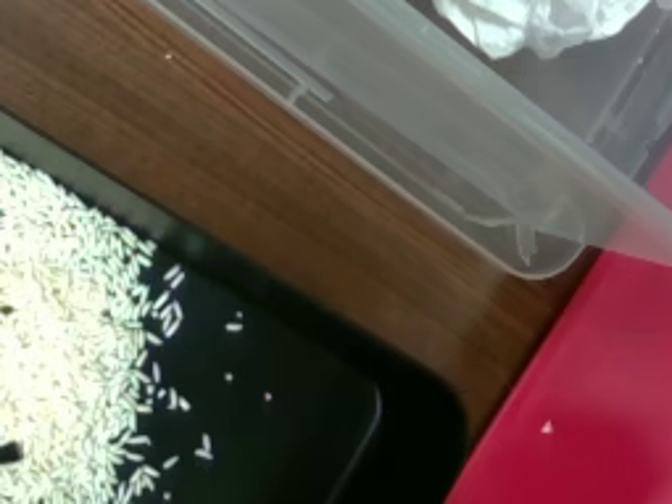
**Question:** Find the depth of the point at (193, 360). (Unit: inches)
**Answer:** 10.6 in.

**Question:** From the camera's point of view, which is nearer: the point at (59, 106) or the point at (441, 341)?
**Answer:** The point at (59, 106).

**Question:** Quick one: depth of the point at (151, 341) in inches?
**Answer:** 10.4 in.

**Question:** Find the distance between the point at (185, 106) and the camera. (Unit: inches)
**Answer:** 10.4 in.

